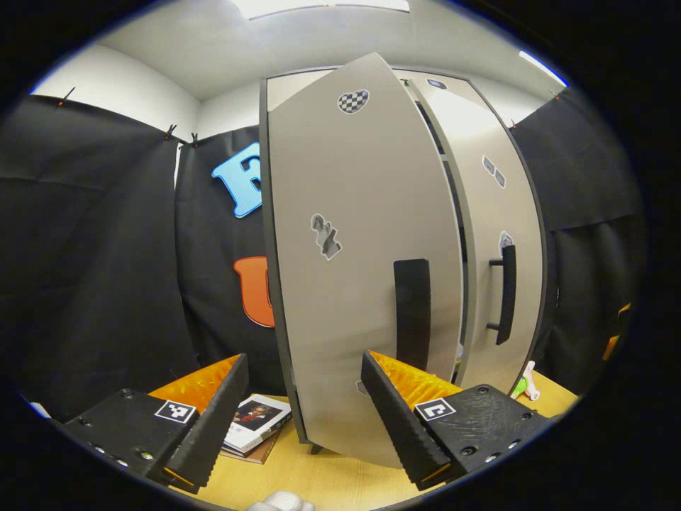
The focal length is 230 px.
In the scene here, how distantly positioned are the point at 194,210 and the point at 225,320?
0.531 meters

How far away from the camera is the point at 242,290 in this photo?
793 mm

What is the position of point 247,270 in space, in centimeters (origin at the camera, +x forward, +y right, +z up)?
(80.0, -34.7, -6.2)

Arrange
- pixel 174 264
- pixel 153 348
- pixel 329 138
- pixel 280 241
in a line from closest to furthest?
pixel 329 138
pixel 280 241
pixel 153 348
pixel 174 264

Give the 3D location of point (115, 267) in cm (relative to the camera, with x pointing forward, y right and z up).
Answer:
(46.4, -72.8, -3.9)

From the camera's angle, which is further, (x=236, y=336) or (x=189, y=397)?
(x=236, y=336)

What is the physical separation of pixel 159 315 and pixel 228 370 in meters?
0.796

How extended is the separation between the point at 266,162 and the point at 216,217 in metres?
0.602

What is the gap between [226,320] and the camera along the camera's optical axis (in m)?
0.777

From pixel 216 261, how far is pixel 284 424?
706mm

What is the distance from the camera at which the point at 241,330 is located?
30.78 inches

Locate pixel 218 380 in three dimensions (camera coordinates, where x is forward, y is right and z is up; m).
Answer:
(0.088, -0.061, -0.074)

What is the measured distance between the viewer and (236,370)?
103mm

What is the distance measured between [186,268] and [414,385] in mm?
932

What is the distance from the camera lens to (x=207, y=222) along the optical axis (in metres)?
0.786

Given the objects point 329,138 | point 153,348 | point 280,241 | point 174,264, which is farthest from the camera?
point 174,264

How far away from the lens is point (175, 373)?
592mm

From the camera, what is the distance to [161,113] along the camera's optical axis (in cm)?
80.5

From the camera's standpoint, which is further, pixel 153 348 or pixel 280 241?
pixel 153 348

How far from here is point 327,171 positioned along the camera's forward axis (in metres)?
0.263

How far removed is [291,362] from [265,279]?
0.541m

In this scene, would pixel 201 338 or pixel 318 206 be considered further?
pixel 201 338

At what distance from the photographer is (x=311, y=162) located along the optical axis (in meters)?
0.276
